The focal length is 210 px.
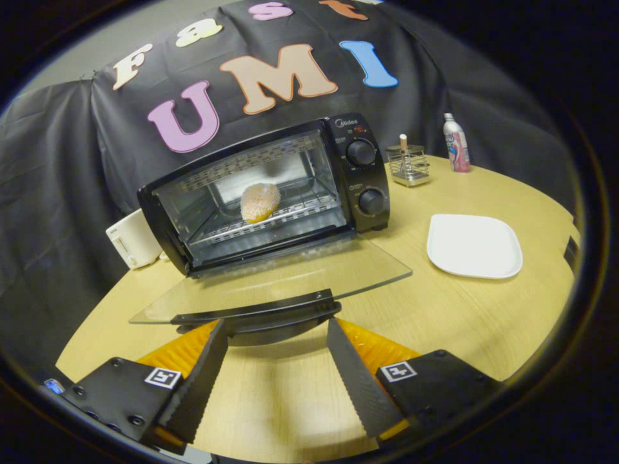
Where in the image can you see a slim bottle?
(457,145)

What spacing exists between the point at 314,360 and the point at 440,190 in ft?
1.510

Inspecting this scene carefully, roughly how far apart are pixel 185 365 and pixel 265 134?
263 mm

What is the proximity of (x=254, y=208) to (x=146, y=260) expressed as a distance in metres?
0.415

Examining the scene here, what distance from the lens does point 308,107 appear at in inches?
23.90

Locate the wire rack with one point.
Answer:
[273, 219]

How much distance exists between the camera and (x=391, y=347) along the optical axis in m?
0.093

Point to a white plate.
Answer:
(474, 245)

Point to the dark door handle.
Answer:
(262, 310)

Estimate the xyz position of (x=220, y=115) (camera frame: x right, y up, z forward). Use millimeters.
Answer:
(-289, 478, 586)

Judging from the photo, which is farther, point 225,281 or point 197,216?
point 197,216

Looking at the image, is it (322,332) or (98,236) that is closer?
(322,332)

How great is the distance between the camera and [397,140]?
687 millimetres

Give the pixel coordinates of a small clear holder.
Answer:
[407, 165]

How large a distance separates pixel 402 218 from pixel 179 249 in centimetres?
37.1

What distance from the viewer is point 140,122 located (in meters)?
0.535

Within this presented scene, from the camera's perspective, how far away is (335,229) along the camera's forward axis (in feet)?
0.986

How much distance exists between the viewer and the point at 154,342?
0.625ft

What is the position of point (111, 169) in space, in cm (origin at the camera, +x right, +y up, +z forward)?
(-85.9, 34.5, 58.7)

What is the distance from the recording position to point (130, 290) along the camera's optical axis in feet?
1.112

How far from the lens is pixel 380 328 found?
17.3 centimetres

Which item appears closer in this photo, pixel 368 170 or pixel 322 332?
pixel 322 332

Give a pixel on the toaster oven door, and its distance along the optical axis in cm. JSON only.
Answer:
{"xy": [273, 280], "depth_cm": 27.4}
